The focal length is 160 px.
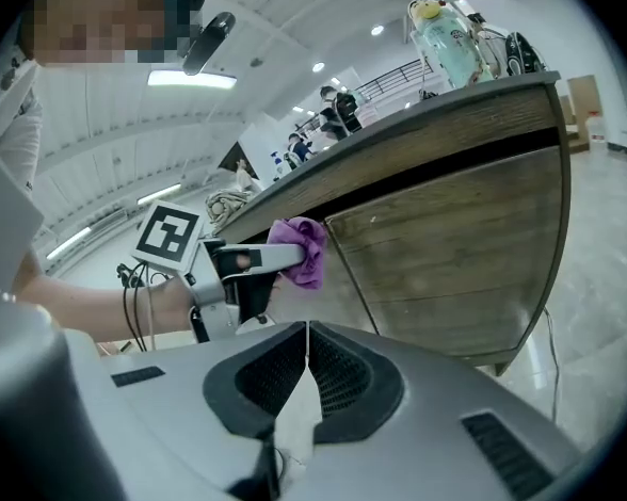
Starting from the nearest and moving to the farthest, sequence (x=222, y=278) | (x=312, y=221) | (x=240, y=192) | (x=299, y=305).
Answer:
1. (x=222, y=278)
2. (x=312, y=221)
3. (x=240, y=192)
4. (x=299, y=305)

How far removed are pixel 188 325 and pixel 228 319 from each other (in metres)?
0.048

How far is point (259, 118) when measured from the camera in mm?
2660

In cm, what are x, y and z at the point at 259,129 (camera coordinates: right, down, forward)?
(-111.1, -253.2, 277.0)

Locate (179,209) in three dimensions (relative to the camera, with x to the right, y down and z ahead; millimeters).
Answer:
(-131, -39, 127)

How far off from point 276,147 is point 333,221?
3.445m

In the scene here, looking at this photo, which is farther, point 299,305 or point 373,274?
point 299,305

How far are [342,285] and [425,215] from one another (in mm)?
201

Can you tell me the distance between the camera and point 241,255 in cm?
15.7

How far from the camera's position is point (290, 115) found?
110.33 inches

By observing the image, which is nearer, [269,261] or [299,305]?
[269,261]

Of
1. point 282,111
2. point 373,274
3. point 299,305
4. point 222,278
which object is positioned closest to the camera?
point 222,278

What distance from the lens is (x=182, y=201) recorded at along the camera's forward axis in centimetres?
395.7

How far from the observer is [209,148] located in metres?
3.173

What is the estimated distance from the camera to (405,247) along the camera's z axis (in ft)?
0.747

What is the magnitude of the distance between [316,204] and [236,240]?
10.14 inches

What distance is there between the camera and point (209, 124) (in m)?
2.132

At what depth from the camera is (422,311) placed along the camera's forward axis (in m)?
0.277

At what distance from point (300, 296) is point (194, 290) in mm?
312

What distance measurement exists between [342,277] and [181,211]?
27.9cm

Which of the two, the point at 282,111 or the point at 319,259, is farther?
the point at 282,111

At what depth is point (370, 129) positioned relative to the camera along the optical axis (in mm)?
155

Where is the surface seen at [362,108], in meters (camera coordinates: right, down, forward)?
(0.165, -0.464, 0.411)
